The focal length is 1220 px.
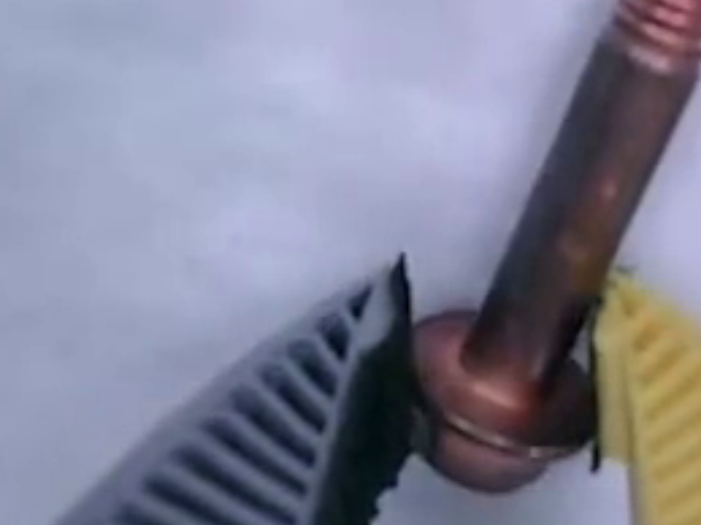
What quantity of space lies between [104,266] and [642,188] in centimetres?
5.8

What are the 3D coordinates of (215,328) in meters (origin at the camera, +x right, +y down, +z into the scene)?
(-0.014, 0.007, 0.136)

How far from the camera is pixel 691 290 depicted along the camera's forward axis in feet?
0.409

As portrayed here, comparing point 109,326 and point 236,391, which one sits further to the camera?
point 109,326

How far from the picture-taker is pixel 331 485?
0.322ft

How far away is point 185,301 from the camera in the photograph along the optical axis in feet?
0.440

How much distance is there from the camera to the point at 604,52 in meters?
0.102

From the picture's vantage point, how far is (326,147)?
12.2cm

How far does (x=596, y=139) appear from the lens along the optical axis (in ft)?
0.341

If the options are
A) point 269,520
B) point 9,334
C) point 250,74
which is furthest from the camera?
point 9,334

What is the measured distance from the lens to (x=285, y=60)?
11.7 cm

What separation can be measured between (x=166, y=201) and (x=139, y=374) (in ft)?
0.074

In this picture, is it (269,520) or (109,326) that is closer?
(269,520)

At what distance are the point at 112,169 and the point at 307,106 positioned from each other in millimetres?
21

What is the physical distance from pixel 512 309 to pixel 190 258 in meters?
0.036

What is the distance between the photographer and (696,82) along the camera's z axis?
0.339 ft

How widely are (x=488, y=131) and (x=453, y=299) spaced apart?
0.020 meters

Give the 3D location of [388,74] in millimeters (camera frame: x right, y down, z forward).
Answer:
(3, -18, 116)

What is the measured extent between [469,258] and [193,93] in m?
0.032

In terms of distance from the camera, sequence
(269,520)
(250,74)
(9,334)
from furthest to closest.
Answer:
(9,334), (250,74), (269,520)

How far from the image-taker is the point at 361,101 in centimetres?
11.8

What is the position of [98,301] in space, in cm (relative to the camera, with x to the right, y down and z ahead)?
(-2.6, 0.4, 13.6)

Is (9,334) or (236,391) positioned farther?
(9,334)
